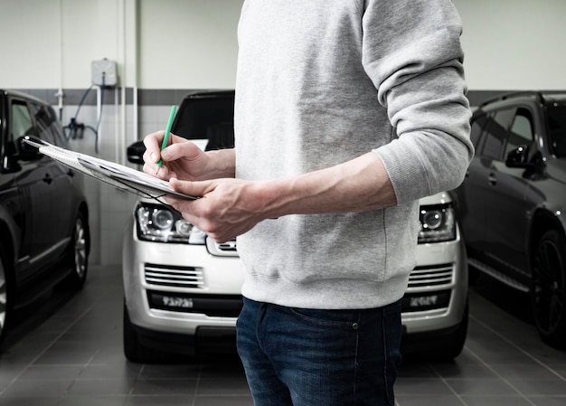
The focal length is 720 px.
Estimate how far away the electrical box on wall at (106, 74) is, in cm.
777.0
